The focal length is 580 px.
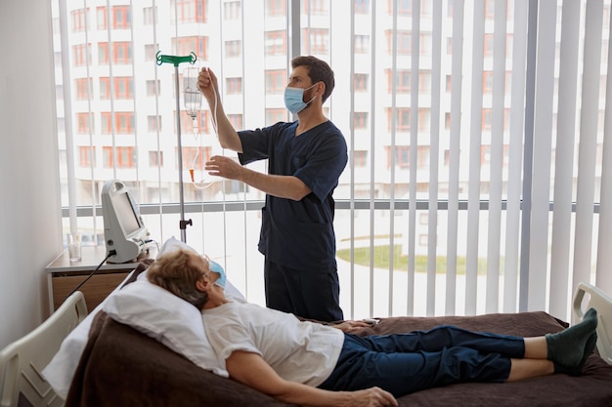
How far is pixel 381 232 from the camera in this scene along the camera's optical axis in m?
3.03

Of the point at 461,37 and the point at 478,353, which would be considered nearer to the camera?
the point at 478,353

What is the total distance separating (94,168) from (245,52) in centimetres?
93

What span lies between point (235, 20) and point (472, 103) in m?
1.25

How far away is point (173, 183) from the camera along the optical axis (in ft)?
9.52

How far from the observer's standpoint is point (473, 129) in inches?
116

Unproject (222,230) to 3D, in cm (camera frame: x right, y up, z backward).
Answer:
(-43, -14, -296)

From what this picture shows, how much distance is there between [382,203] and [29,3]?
1.85m

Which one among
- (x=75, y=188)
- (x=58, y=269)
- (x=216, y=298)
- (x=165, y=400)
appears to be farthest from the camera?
(x=75, y=188)

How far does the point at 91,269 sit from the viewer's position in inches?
93.3

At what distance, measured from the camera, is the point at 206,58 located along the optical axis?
9.30 feet

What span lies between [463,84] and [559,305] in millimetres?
1268

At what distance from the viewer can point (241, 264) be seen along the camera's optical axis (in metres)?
3.01

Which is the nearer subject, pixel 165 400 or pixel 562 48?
pixel 165 400

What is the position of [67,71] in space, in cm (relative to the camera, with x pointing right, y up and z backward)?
(-111, 62, -272)

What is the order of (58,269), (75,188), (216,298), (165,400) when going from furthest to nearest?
(75,188) → (58,269) → (216,298) → (165,400)

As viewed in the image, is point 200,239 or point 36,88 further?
point 200,239

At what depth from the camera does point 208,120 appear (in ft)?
9.73

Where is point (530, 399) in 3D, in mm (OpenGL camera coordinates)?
(654, -573, -1697)

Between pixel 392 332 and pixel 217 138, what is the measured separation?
116 centimetres

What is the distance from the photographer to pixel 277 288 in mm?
2477

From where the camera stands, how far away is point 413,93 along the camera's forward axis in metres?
2.91

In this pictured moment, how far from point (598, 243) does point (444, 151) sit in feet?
3.05
